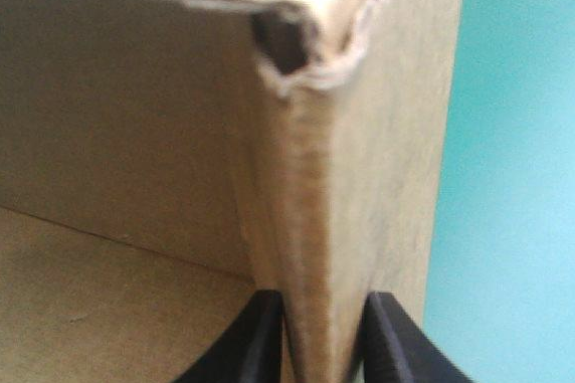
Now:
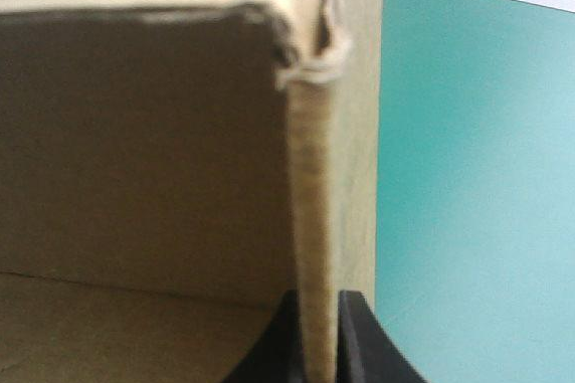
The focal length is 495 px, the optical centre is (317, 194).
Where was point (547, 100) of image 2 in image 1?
[572, 79]
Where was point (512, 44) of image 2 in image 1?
[540, 25]
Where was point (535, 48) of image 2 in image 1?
[564, 29]
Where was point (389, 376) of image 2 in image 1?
on the gripper
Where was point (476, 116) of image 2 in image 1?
[499, 94]
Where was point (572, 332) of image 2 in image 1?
out of view
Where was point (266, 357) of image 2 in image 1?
on the gripper
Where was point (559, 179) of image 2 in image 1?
out of view
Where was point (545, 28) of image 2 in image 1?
out of view
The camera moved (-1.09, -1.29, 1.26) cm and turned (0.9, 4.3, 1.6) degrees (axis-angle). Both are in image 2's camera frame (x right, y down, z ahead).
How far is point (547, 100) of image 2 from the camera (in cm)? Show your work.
Match in image 1: (572, 79)
Lens distortion: small
Without the rotation = (572, 79) rotated by (-0.9, -4.3, -1.6) degrees = (523, 85)
Parallax in x = 523 − 547 = -24 px
Pixels from centre = 523 − 317 = 206 px
Depth = (focal length × move right − pixels from centre × move ahead) / parallax = (495 × (-1.09) − 206 × 1.26) / (-24) = (-539.55 − 259.56) / (-24) = -799.11 / (-24) = 33.3 cm
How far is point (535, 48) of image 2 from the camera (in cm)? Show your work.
Match in image 1: (564, 29)
Lens distortion: small
Without the rotation = (564, 29) rotated by (-0.9, -4.3, -1.6) degrees = (514, 37)
Parallax in x = 514 − 535 = -21 px
Pixels from centre = 514 − 317 = 197 px
Depth = (focal length × move right − pixels from centre × move ahead) / parallax = (495 × (-1.09) − 197 × 1.26) / (-21) = (-539.55 − 248.22) / (-21) = -787.77 / (-21) = 37.5 cm
